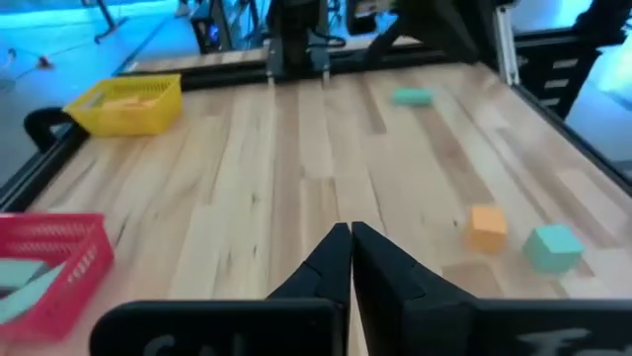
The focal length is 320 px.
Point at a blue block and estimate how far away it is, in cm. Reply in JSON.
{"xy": [551, 248], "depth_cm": 27.8}
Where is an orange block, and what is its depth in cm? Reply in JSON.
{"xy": [486, 233], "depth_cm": 30.1}
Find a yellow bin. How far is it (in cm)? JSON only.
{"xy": [130, 105], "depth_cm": 49.4}
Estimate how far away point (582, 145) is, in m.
0.422
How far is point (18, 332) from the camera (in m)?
0.253
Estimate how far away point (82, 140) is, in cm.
52.3
